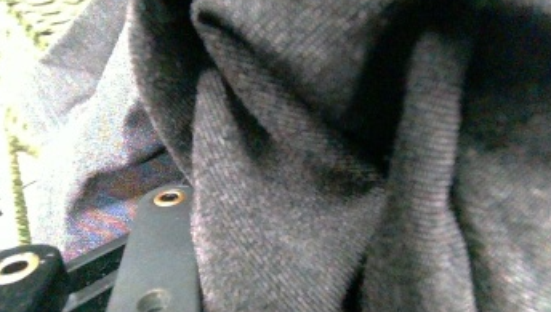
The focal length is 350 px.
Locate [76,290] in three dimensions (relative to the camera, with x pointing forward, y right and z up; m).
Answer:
(0.079, -0.043, -0.029)

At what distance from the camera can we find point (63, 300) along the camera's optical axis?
7.3 centimetres

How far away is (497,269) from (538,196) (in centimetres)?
1.4

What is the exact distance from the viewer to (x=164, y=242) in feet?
0.249

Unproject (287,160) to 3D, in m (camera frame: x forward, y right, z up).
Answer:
(0.068, 0.002, -0.001)

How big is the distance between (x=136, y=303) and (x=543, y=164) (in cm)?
7.4

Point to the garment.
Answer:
[341,149]

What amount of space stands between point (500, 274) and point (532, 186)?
0.016 m

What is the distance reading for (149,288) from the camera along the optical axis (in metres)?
0.066

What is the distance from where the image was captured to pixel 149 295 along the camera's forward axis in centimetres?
6.5

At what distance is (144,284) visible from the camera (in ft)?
0.219

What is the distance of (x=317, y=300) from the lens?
0.062m

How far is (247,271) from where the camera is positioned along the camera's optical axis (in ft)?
0.207

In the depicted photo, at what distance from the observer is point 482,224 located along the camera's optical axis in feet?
0.185
